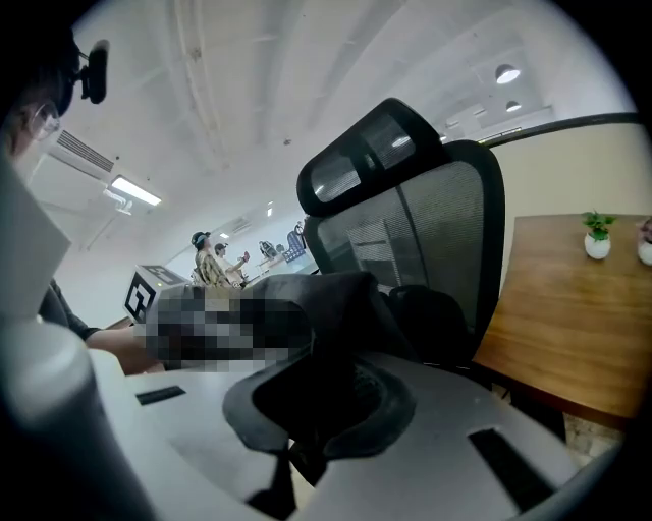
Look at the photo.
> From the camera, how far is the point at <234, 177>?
About 301.2 centimetres.
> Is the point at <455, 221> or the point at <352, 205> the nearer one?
The point at <455, 221>.
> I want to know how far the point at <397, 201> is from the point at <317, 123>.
About 409.0 centimetres.
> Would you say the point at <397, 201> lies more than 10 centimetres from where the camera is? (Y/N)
Y.
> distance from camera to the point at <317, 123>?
About 289.1 centimetres.
